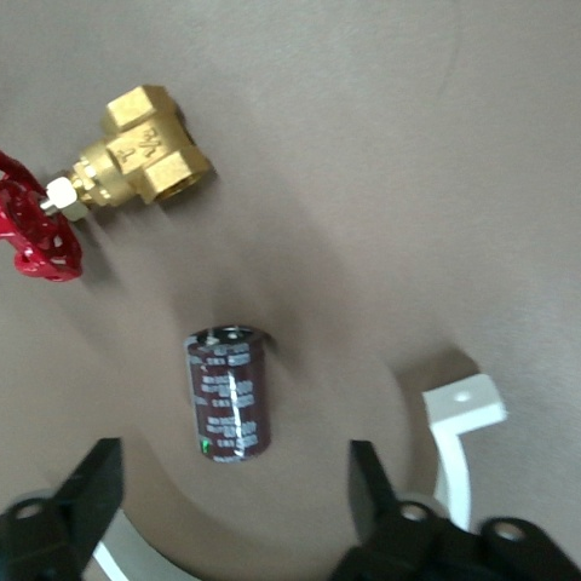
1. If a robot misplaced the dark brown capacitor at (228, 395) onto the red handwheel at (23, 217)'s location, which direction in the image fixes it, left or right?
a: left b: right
b
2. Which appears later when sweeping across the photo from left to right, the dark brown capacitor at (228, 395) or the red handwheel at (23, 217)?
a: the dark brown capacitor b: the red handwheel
a
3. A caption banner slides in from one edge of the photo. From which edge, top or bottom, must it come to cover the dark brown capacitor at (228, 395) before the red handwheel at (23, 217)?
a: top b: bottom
b
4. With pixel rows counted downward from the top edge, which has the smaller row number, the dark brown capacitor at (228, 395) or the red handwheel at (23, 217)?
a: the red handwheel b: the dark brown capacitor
a
